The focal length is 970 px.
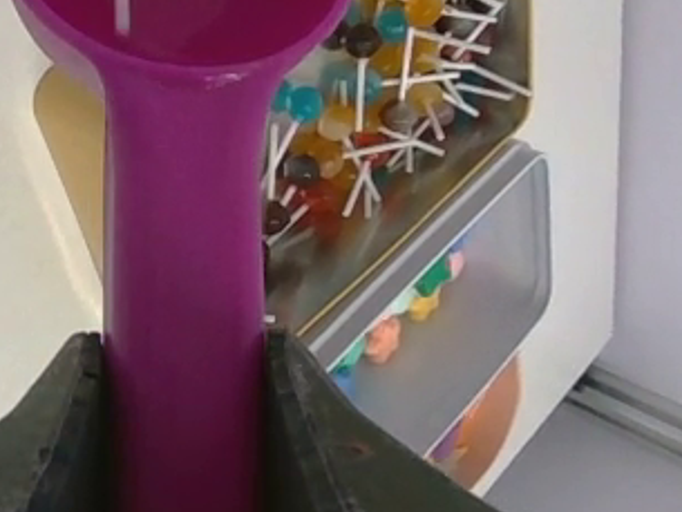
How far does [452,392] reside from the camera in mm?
447

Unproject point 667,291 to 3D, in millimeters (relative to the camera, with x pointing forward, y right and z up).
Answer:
(697, 218, -24)

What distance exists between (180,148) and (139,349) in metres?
0.028

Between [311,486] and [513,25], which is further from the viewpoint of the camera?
[513,25]

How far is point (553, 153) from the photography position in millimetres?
569

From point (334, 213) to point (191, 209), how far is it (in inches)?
10.09

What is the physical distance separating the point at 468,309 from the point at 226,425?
364 mm

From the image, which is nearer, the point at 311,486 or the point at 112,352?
the point at 311,486

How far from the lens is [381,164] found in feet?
1.302

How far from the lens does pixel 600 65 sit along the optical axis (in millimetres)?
576

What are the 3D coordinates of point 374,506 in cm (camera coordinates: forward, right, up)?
(8.3, 0.2, -2.1)

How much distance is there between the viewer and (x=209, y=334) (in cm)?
12.8

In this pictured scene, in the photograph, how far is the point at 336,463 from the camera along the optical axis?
9.3 cm

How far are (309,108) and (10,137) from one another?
0.125 metres

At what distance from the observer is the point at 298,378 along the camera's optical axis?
0.119 m

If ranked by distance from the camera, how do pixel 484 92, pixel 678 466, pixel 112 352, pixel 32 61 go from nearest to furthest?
pixel 112 352 → pixel 32 61 → pixel 484 92 → pixel 678 466

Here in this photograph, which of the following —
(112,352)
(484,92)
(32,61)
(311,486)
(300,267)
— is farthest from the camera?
(484,92)

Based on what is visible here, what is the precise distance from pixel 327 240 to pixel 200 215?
252 mm

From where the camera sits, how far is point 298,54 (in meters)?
0.143

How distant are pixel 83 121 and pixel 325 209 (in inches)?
5.24

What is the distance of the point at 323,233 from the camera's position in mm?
384

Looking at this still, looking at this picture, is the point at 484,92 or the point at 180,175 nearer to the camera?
the point at 180,175

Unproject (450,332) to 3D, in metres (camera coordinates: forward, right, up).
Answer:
(0.474, 0.050, -0.036)
